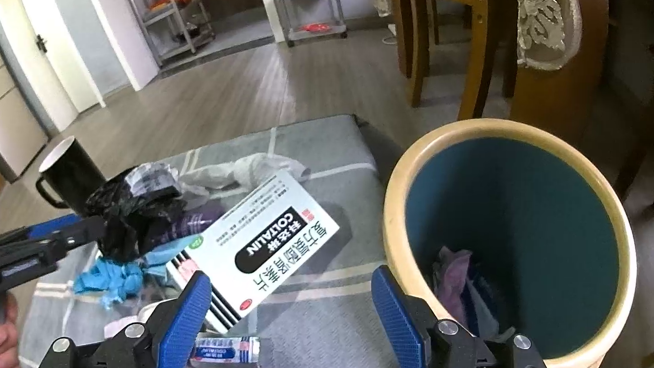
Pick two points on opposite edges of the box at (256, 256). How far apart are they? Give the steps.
Physical span ~ 6.9 cm
Opposite edges: (221, 217), (281, 284)
Span in pixels = sqrt((281 - 221)**2 + (284 - 217)**2) = 90 px
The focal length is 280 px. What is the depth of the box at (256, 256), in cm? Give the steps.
Depth = focal length * physical span / span in pixels = 280 * 6.9 / 90 = 21.5 cm
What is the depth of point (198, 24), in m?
2.170
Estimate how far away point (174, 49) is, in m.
1.979
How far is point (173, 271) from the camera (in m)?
0.193
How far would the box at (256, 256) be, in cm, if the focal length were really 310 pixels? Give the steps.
Depth = focal length * physical span / span in pixels = 310 * 6.9 / 90 = 23.8 cm
